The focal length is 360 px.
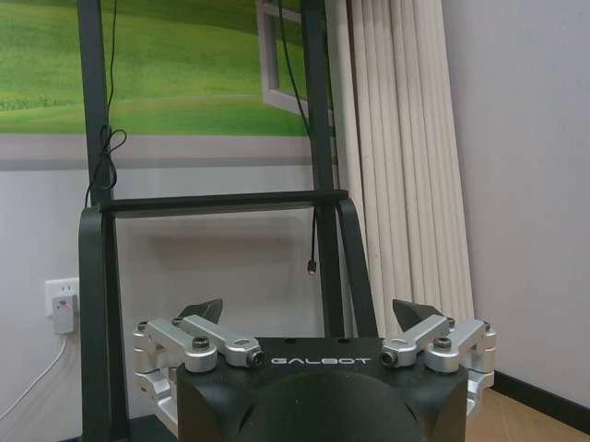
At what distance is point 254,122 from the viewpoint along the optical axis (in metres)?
1.006

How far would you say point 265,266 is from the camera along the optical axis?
101.1 cm

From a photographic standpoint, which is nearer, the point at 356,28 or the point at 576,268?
the point at 576,268

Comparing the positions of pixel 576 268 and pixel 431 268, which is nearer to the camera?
pixel 576 268

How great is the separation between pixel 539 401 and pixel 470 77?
0.895 meters

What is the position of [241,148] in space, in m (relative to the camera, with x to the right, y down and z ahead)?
(-0.133, -0.205, 0.992)

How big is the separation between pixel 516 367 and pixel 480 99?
0.753 metres

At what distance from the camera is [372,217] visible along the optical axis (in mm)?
963

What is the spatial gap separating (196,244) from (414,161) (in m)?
0.638

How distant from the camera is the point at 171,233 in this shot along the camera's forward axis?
0.924 meters

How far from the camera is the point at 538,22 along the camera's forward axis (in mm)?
854

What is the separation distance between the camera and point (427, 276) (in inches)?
39.75

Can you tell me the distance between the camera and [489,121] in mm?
994

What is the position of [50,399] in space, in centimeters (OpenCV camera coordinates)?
(-55.0, 40.6, 82.3)

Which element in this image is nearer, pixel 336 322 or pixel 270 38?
pixel 336 322

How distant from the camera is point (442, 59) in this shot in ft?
3.456

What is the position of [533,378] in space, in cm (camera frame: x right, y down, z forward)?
(64.0, 40.8, 93.7)

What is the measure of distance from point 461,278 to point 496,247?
131mm

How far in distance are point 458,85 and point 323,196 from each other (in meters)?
0.665

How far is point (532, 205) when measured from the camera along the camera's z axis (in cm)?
90.2

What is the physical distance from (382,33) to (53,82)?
84.5cm
